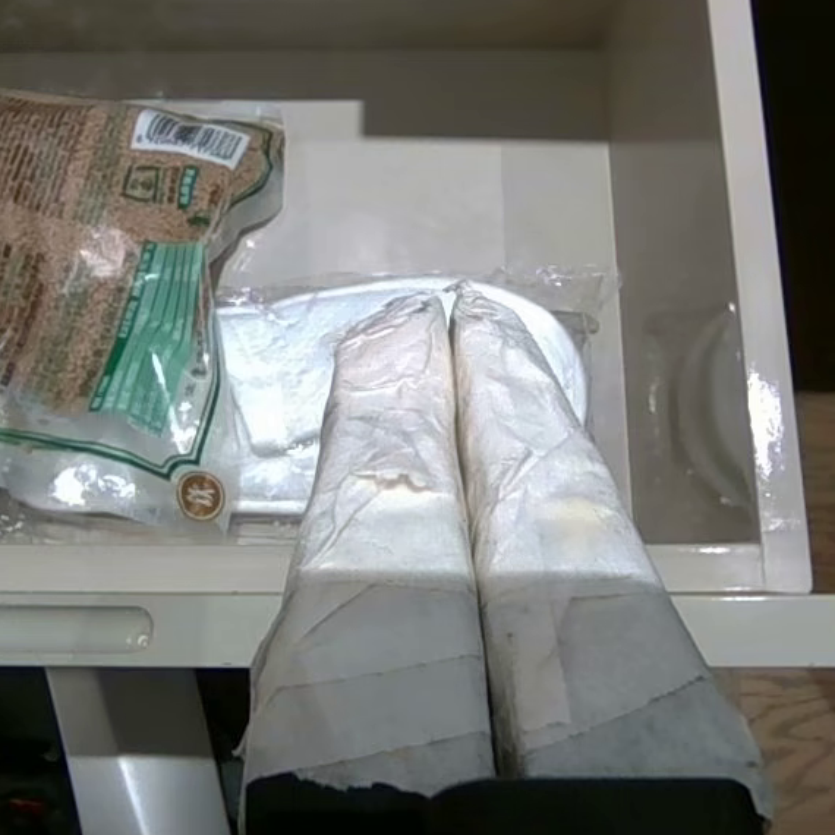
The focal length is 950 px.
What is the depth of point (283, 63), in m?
0.50
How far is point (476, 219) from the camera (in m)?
0.48
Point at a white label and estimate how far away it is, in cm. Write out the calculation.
Position in the image: (207, 142)
Opposite edges: (136, 128), (245, 149)
Span in pixels = √((245 − 136)² + (149 − 128)²) = 111 px
Real span ≈ 5.2 cm
Distance from the camera = focal length × real span / span in pixels = 950 × 5.2 / 111 = 44.5 cm
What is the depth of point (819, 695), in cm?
81.8
